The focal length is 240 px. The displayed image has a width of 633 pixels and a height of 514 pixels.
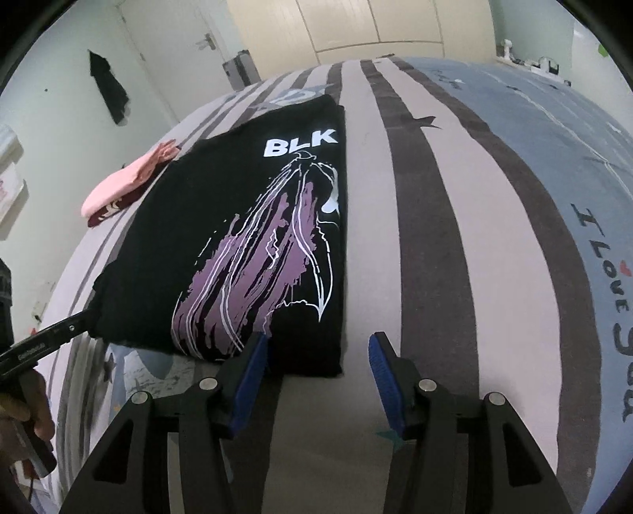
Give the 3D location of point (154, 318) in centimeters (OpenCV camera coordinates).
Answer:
(-11.8, 3.3, 14.7)

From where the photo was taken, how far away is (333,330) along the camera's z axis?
0.382ft

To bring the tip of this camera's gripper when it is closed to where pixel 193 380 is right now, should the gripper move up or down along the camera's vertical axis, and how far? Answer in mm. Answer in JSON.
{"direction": "down", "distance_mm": 30}

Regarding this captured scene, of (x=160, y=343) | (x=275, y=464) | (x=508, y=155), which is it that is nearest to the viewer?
(x=275, y=464)

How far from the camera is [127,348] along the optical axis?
0.159m

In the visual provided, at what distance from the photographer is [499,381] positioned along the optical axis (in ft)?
0.278

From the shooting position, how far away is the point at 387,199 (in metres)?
0.171

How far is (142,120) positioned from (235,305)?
2.567 metres

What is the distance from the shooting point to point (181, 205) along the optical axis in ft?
0.744

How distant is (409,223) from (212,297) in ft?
0.445

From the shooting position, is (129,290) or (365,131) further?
(365,131)

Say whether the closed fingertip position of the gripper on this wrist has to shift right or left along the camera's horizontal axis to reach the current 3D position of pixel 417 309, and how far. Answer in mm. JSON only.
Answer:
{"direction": "right", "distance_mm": 52}

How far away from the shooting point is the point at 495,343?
0.095 m

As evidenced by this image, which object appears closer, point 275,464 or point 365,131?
point 275,464

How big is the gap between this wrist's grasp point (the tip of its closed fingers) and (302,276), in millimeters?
36

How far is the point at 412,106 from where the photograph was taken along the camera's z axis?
0.270 metres

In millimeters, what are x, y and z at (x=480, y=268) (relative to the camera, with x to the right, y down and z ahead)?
(96, -3, 120)

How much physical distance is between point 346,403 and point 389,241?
0.099 meters

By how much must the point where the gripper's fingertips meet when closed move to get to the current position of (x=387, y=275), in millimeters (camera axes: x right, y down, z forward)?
(39, -35, 7)

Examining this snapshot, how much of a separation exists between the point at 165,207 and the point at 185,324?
178mm

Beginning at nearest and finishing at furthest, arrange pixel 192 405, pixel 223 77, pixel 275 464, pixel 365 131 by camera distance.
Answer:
pixel 192 405 < pixel 275 464 < pixel 365 131 < pixel 223 77

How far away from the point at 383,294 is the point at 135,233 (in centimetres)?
27.8

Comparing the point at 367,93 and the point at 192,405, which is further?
the point at 367,93

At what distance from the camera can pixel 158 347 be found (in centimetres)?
14.6

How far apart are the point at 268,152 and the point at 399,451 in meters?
0.279

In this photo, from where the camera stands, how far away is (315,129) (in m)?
0.245

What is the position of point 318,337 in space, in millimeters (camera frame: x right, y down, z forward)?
(1, 31, 115)
